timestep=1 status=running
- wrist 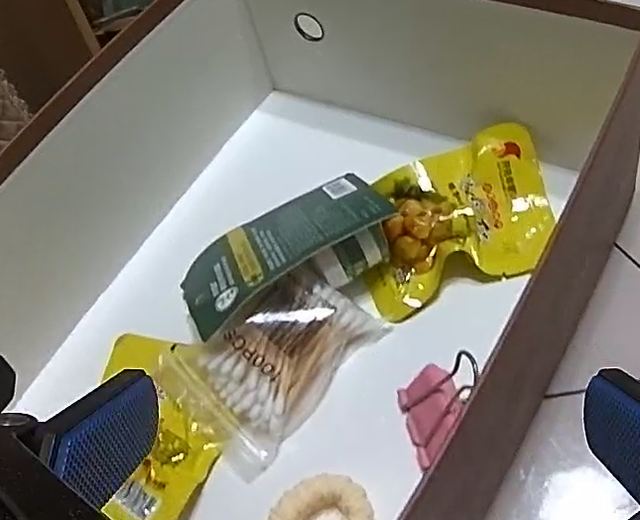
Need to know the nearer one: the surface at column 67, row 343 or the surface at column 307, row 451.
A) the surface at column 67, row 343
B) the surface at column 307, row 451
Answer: B) the surface at column 307, row 451
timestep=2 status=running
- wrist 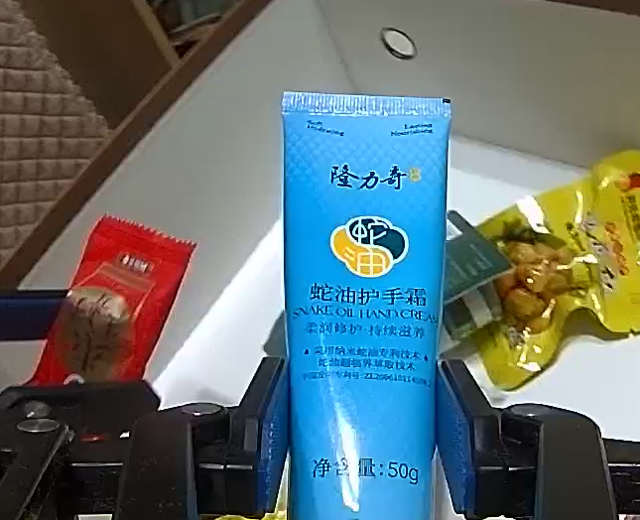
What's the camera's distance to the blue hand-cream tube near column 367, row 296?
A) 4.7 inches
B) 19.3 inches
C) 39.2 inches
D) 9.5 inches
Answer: A) 4.7 inches
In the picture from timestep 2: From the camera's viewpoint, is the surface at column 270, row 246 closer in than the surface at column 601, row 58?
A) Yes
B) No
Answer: B) No
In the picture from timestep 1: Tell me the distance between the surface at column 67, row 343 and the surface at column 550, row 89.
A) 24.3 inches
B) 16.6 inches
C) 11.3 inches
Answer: C) 11.3 inches
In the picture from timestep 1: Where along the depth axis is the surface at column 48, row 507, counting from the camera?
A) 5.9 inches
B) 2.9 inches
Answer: B) 2.9 inches
